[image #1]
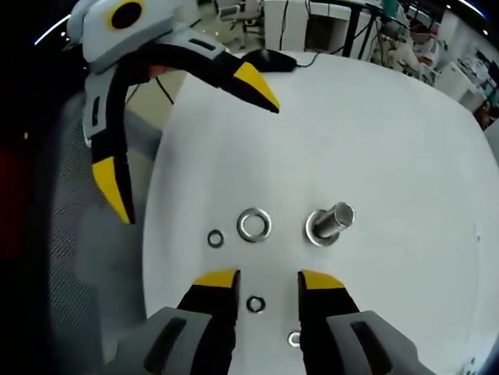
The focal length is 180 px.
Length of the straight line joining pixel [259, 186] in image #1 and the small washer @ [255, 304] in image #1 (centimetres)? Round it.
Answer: Measured in 3D, the distance from pixel [259, 186] in image #1 to the small washer @ [255, 304] in image #1 is 13 centimeters.
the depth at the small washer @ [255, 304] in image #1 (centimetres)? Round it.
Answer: The distance between the lens and the small washer @ [255, 304] in image #1 is 15 centimeters.
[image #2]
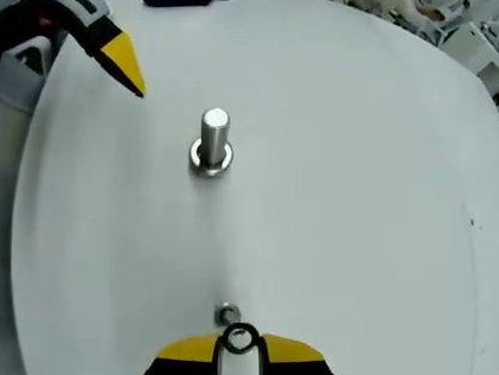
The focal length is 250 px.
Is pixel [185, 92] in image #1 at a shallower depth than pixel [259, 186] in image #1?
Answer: Nope.
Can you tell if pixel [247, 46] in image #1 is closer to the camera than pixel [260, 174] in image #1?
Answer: Nope.
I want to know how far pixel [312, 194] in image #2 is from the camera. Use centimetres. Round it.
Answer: From the look of it, pixel [312, 194] in image #2 is 23 centimeters from the camera.
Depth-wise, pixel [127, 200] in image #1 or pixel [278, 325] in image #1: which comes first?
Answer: Between pixel [127, 200] in image #1 and pixel [278, 325] in image #1, the one more in the foreground is pixel [127, 200] in image #1.
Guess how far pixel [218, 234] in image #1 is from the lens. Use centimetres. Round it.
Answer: Pixel [218, 234] in image #1 sits 18 centimeters from the camera.
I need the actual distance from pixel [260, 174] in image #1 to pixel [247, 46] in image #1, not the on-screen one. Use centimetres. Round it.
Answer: A straight line from pixel [260, 174] in image #1 to pixel [247, 46] in image #1 would be 260 centimeters long.
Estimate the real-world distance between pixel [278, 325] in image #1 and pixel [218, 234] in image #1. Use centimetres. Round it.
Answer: A string stretched from pixel [278, 325] in image #1 to pixel [218, 234] in image #1 would measure 11 centimeters.
